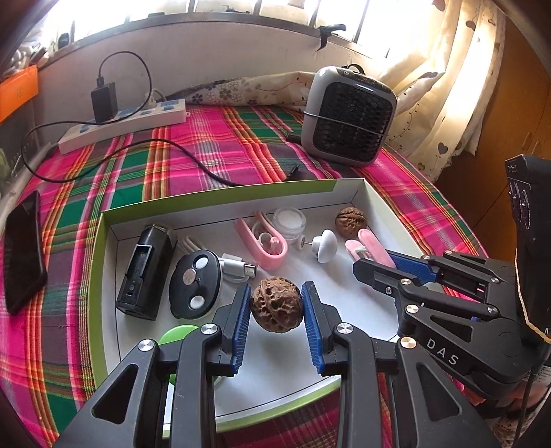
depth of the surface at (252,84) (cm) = 34.4
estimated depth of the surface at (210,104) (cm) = 36.2
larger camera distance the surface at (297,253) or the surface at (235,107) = surface at (235,107)
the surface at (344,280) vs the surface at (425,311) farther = surface at (344,280)
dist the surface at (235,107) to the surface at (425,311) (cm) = 44.8
